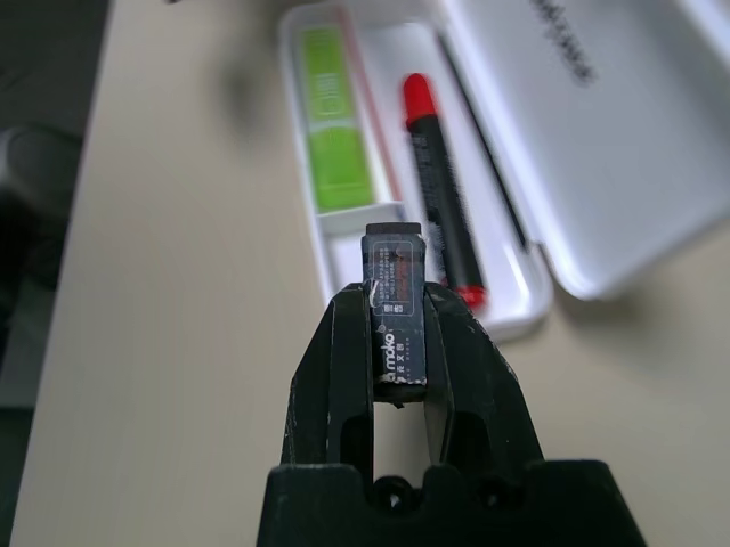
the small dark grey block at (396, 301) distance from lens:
11 cm
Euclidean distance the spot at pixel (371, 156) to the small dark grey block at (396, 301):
12 cm
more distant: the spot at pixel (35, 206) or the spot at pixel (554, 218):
The spot at pixel (35, 206)
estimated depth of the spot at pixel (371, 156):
21 cm
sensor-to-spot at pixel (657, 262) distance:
13 cm
